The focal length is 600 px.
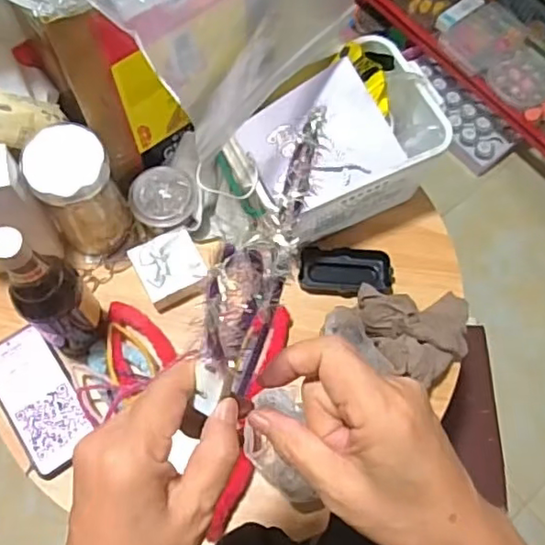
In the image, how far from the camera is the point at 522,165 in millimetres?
1532

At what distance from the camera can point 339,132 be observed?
68.2cm

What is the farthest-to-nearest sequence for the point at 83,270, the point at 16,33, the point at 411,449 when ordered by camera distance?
1. the point at 83,270
2. the point at 16,33
3. the point at 411,449

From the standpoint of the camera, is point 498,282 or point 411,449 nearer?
point 411,449

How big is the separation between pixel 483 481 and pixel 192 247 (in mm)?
568

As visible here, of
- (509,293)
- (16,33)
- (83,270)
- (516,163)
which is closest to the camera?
(16,33)

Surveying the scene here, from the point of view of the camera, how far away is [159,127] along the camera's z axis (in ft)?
2.28

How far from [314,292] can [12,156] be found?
36.1 cm

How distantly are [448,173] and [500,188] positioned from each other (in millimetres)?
131

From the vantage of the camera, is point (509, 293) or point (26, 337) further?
point (509, 293)

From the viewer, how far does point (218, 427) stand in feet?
0.93

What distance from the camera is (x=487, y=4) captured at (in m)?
1.50

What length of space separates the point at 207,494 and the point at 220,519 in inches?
14.03

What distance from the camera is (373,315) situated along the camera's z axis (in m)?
0.65

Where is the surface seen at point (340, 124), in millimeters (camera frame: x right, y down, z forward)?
(77, -168, 680)

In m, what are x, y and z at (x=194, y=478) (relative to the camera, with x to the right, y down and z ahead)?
(-0.036, 0.096, 0.276)

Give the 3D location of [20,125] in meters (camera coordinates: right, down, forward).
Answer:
(-0.256, -0.150, 0.601)

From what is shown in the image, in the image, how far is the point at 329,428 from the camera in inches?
11.61

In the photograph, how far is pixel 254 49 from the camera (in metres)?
0.54

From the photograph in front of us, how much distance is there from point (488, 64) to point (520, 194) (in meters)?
0.32

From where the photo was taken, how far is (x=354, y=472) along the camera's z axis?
0.905ft

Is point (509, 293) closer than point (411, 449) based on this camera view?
No

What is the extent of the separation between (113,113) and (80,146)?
0.315 feet
